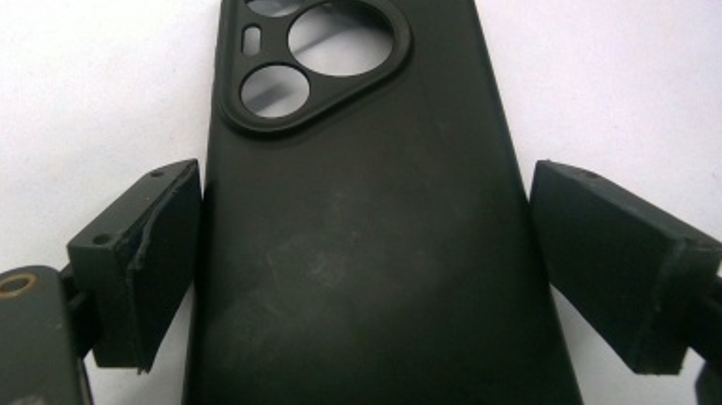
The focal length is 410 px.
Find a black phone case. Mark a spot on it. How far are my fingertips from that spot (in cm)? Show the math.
Where the fingertips would meet: at (358, 186), depth ≈ 11.2 cm
Black phone case: at (374, 300), depth ≈ 8.1 cm
Ahead = object depth - fingertip depth = 8.1 - 11.2 = -3.1 cm
Right of the fingertips ≈ 0.0 cm
Down from the fingertips ≈ 2.2 cm
Distance = sqrt(ahead^2 + right^2 + down^2) = sqrt((-3.1)^2 + 0.0^2 + 2.2^2) = 3.8 cm
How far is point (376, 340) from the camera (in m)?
0.08
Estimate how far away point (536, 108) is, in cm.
11.9
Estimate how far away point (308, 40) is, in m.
0.12
